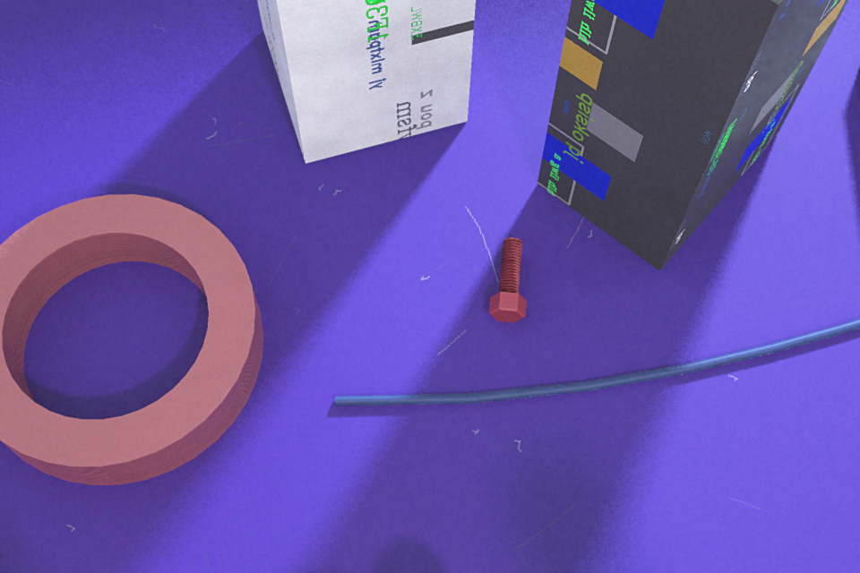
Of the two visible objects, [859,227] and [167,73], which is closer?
[859,227]

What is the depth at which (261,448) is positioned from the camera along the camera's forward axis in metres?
0.40

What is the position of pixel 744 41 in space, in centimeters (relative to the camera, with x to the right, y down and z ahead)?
(9.1, -7.1, 31.0)

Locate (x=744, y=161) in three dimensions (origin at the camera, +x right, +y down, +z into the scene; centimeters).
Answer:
(12.8, -5.1, 43.7)

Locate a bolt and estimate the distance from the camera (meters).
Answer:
(508, 293), 0.418 meters

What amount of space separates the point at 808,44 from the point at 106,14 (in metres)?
0.31

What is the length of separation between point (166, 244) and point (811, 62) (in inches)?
10.13

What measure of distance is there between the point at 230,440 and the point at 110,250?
0.09 metres

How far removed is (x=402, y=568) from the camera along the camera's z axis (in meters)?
0.38

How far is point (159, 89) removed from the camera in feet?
1.56

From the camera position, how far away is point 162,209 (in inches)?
16.55

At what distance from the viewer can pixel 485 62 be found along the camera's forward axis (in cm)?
48.3

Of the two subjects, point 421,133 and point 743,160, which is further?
point 421,133

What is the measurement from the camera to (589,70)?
372 mm

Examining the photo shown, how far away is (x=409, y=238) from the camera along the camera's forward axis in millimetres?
443

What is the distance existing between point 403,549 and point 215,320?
0.356 ft

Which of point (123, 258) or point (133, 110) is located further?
point (133, 110)

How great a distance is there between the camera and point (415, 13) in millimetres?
394
